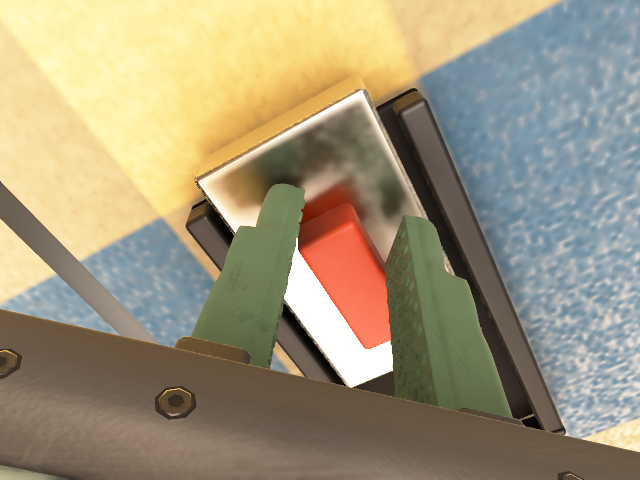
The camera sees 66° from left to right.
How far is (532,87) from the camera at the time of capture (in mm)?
163

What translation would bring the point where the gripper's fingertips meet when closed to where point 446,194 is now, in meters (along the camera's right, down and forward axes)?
(0.035, -0.012, 0.013)

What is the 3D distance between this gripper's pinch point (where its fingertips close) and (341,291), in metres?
0.021

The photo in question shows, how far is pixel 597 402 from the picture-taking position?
247mm

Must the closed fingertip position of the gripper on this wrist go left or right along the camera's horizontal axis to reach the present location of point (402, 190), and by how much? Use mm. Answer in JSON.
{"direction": "right", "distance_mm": 18}

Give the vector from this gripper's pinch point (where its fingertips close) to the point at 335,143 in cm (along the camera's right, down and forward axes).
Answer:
(-0.4, -2.6, -0.4)

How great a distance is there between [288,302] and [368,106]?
0.075m

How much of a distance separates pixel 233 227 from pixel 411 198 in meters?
0.059

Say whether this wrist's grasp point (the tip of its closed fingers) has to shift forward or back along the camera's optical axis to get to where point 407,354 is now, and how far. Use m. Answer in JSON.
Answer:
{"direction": "back", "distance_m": 0.043}

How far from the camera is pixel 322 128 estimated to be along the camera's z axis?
14.5 centimetres

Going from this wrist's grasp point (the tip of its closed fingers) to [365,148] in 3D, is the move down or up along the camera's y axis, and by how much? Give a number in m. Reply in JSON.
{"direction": "up", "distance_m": 0.024}

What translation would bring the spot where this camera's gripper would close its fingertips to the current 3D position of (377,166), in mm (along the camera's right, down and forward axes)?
(10, -19, 0)

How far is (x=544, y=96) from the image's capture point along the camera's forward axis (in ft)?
0.540

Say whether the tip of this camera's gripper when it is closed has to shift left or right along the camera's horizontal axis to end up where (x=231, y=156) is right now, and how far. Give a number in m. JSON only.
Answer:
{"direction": "left", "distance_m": 0.035}

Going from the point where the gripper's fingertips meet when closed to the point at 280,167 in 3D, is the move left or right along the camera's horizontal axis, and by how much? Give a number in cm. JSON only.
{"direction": "left", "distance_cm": 2.0}

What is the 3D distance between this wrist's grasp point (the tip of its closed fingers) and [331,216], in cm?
0.6

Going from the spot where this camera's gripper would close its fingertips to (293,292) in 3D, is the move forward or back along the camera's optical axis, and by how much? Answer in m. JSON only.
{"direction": "forward", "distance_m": 0.024}

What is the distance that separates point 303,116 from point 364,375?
0.358 ft

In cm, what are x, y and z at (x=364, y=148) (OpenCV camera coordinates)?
(1.4, -2.8, 14.9)

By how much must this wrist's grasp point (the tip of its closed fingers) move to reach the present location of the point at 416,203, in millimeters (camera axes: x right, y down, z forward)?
(23, -8, 8)
